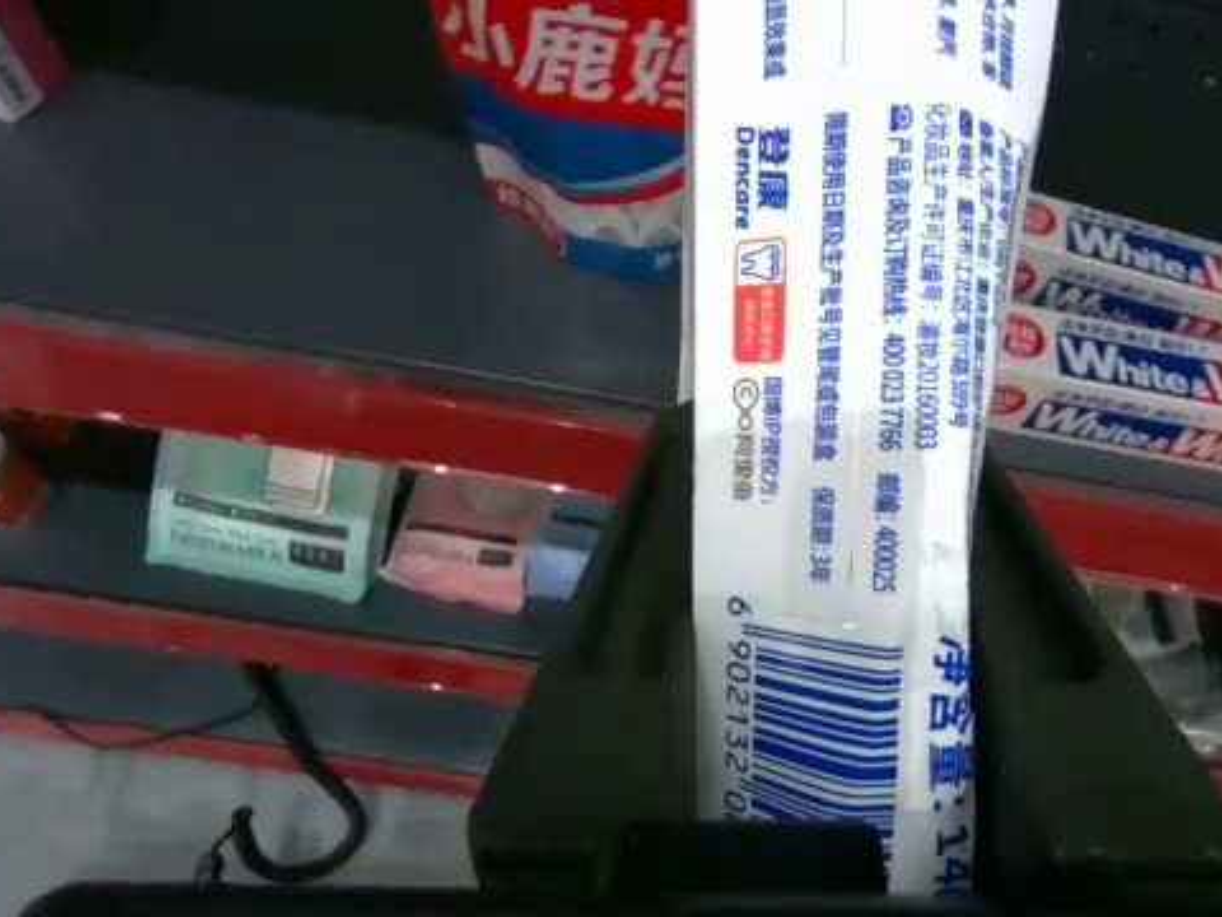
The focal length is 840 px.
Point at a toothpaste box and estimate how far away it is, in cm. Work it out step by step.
Pixel: (1129, 390)
Opposite edges: (1199, 465), (1221, 344)
Apparent size = sqrt((1221 - 1199)^2 + (465 - 344)^2) = 123 px
Real size: about 5.1 cm
Distance = focal length * real size / apparent size = 840 * 5.1 / 123 = 34.8 cm
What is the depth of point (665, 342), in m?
0.36
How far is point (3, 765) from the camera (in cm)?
106.8
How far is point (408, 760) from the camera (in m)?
1.04
